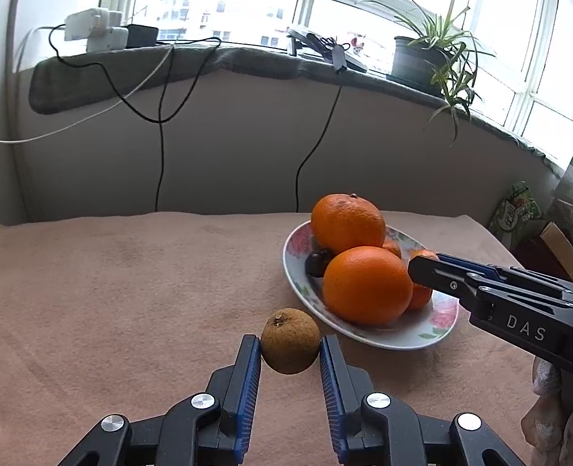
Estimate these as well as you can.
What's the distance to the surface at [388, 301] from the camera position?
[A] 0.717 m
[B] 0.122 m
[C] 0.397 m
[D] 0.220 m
D
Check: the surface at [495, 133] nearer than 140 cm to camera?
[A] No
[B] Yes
B
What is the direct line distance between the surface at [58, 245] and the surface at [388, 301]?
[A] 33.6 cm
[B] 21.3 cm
A
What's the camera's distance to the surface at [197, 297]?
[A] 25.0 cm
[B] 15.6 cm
A
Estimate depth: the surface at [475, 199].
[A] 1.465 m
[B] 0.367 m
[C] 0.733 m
C
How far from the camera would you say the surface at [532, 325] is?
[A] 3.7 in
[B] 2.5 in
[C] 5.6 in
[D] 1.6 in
A
